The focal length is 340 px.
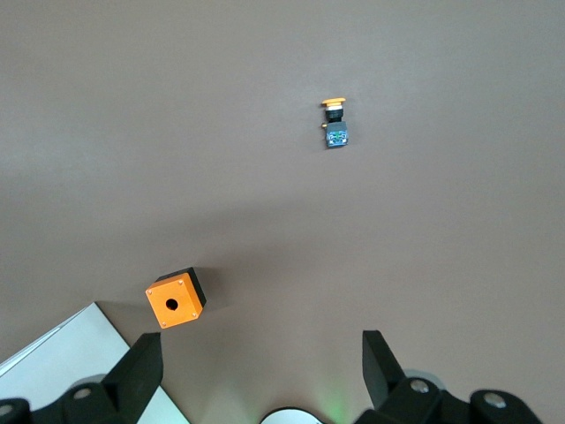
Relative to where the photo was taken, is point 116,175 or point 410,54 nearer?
point 410,54

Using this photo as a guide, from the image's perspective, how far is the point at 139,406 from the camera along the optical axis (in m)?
0.12

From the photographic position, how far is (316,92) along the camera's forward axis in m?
0.58

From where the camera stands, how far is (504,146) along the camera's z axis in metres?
0.59

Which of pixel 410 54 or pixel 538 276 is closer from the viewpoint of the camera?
pixel 410 54

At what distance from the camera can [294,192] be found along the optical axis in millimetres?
614

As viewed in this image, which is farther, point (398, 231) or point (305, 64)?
point (398, 231)

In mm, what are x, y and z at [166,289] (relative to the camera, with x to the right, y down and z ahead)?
(-204, 131, 589)

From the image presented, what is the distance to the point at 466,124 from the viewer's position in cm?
58.5

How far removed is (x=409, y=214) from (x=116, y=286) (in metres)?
0.57

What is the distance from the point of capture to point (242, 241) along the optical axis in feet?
2.08

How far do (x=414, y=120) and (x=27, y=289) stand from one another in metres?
0.79

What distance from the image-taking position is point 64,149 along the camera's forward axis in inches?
23.98

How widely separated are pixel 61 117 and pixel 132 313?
0.38 meters

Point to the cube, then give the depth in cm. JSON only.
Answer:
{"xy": [174, 299], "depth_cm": 59.5}

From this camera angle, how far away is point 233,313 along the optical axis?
662 mm

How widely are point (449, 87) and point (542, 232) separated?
0.32 meters

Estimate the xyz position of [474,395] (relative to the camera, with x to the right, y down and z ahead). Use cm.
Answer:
(5.5, 5.3, 9.8)
